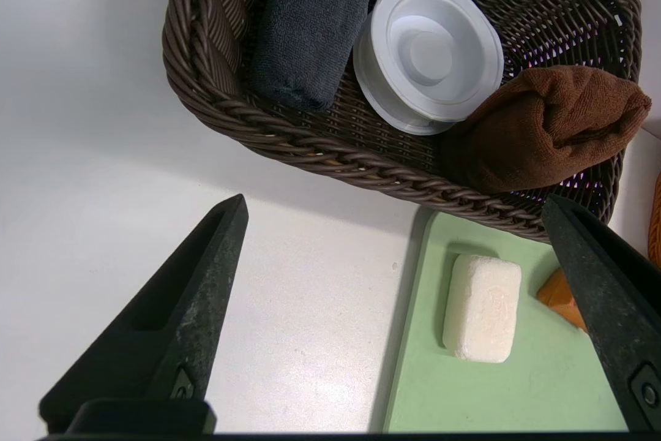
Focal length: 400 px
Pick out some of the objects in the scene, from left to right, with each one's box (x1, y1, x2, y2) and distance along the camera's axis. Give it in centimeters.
- dark brown wicker basket: [163, 0, 641, 241], 16.9 cm
- dark gray cloth: [250, 0, 368, 112], 22.4 cm
- white round container: [353, 15, 453, 135], 27.1 cm
- white round container: [365, 0, 504, 122], 28.9 cm
- green cutting board: [384, 214, 627, 432], 38.7 cm
- brown cloth: [441, 66, 651, 194], 22.3 cm
- white soap bar: [443, 255, 521, 363], 31.5 cm
- orange block: [538, 270, 588, 333], 36.3 cm

